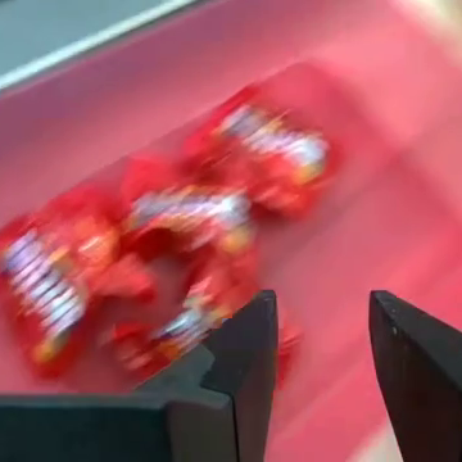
Question: How far ahead of the fingertips is the pink bin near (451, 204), measured along the gripper's pointing direction? No need to be exact.
Answer: Roughly 0.15 m ahead of the tips.

Question: Operator check: the pink bin left or right of TCP?
Answer: The answer is right.

